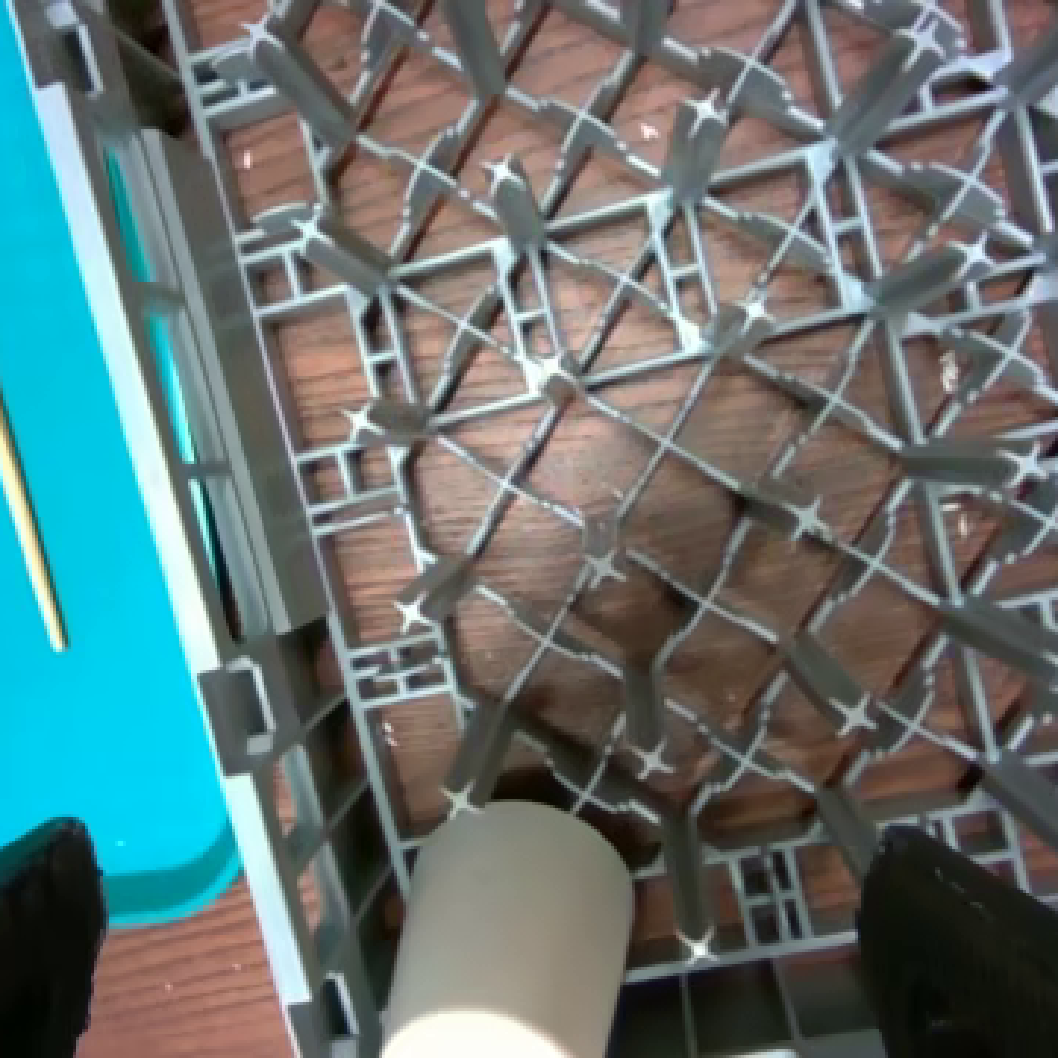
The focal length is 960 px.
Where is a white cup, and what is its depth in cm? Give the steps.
Location: (501, 918)
Edges: (403, 921), (624, 954)
Span in the image = √((624 - 403)² + (954 - 921)²) = 223 px
True span ≈ 6.8 cm
Distance = focal length · true span / span in the image = 960 · 6.8 / 223 = 29.3 cm
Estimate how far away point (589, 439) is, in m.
0.328
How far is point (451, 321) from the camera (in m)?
0.322
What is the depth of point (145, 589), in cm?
36.0
